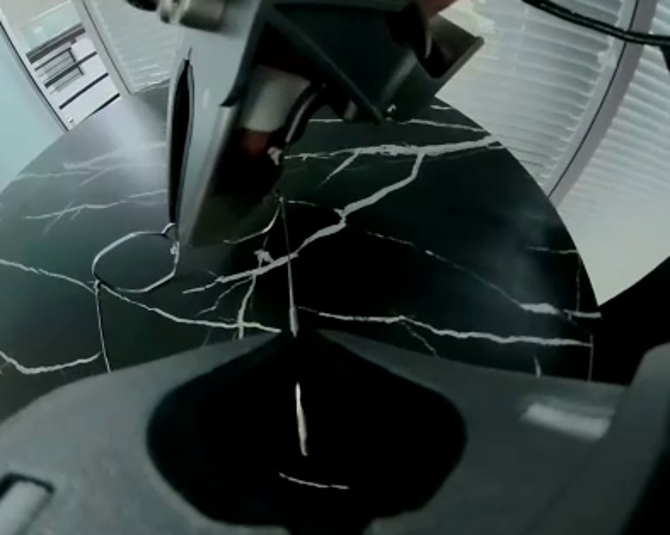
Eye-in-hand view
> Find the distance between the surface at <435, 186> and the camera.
18.2 cm
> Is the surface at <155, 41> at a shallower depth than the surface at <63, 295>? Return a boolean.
false
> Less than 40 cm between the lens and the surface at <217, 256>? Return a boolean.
true
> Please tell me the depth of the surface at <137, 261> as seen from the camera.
16.4 cm
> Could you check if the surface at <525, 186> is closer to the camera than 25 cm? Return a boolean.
true
